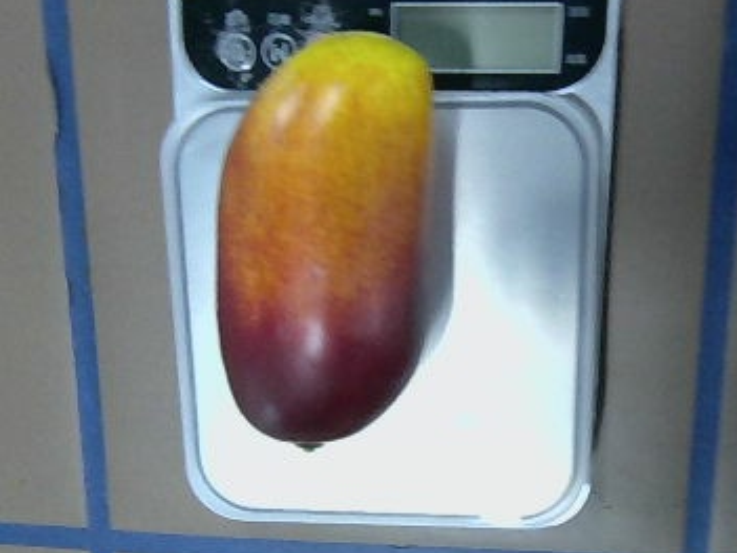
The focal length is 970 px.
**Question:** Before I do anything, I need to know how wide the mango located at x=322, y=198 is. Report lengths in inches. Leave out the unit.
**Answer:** 2.4

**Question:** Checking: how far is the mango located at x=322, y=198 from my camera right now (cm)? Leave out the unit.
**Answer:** 27.5

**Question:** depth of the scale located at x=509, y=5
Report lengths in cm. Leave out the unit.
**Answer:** 32.3

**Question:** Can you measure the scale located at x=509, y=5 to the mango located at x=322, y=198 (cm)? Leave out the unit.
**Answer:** 10.3

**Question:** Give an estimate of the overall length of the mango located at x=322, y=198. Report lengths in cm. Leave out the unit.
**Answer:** 12.4

